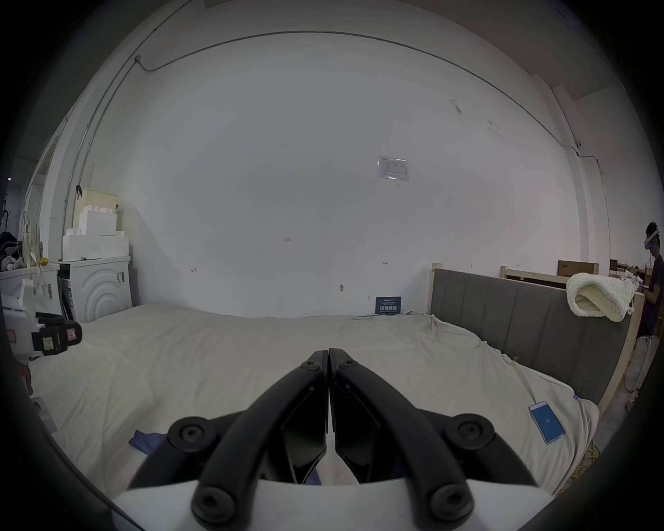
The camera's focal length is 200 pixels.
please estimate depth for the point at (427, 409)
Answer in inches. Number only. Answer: 14.9
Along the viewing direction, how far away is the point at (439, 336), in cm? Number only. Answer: 77.3
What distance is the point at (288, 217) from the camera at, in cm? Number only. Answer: 112.7
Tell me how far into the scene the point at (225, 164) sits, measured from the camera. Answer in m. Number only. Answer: 1.049
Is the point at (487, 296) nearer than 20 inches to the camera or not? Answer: no
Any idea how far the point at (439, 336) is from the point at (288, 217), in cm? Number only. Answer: 102.5
